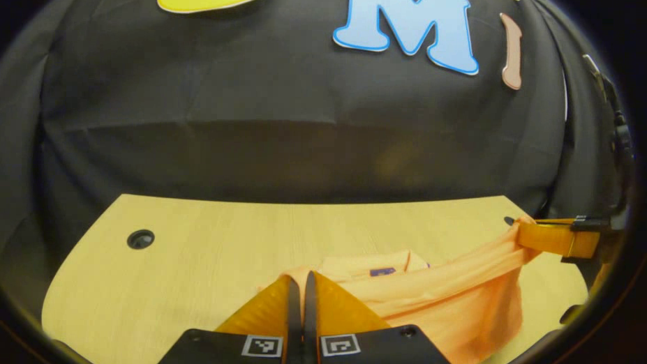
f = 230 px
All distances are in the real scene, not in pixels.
1. Checking: how far is the point at column 206, row 149 from the point at column 168, row 130?
The segment joining the point at column 206, row 149 and the point at column 168, row 130 has a length of 4.1in.
2. Relative to the camera, is the point at column 339, row 202 farther off than the point at column 206, row 149? Yes or no?
Yes.
3. Distance between the point at column 361, row 68 and the point at column 373, row 143 please
As the crow flies, the point at column 361, row 68 to the point at column 373, row 143 is 7.1in.
4. I'm trying to figure out if the point at column 361, row 68 or the point at column 373, row 143 is closer to the camera. Which?
Between the point at column 361, row 68 and the point at column 373, row 143, the lens is nearest to the point at column 361, row 68.
